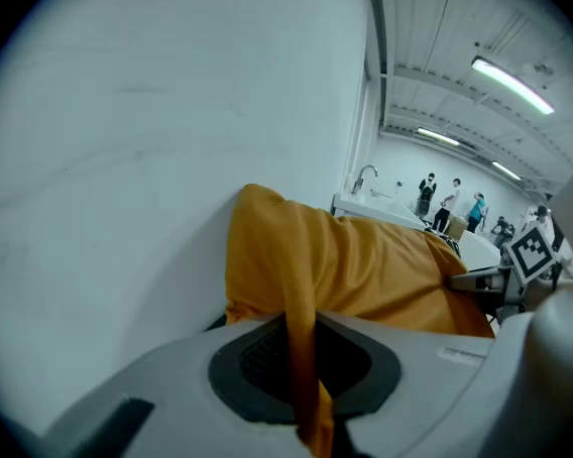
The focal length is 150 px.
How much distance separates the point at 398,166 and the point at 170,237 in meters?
4.757

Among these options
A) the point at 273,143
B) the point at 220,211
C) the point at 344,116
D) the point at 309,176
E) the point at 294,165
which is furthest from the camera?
the point at 344,116

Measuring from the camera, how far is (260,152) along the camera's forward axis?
251mm

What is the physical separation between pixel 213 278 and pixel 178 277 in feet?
0.219

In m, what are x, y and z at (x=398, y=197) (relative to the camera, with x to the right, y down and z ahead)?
(3.010, -0.893, 3.499)

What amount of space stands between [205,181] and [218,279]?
0.169 meters

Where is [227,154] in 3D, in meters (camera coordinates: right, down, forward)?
(-0.083, -0.104, 0.197)

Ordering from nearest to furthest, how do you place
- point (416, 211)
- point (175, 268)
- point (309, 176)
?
point (175, 268)
point (309, 176)
point (416, 211)

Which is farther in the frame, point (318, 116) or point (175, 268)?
point (318, 116)

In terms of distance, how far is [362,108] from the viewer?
1713 millimetres

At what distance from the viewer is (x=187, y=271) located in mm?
192

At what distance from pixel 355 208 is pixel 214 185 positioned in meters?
0.732

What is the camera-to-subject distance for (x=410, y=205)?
11.076ft

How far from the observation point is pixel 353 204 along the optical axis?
2.489 ft

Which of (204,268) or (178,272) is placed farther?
(204,268)

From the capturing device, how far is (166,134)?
4.79 inches

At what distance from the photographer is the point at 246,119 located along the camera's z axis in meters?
0.200

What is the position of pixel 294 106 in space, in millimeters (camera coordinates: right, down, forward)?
(14, -261, 277)

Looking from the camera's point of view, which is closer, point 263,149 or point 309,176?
point 263,149

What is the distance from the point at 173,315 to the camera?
0.180 metres

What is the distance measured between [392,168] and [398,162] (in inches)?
9.39

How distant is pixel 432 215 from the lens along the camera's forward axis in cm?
295.2

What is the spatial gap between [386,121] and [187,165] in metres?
4.670
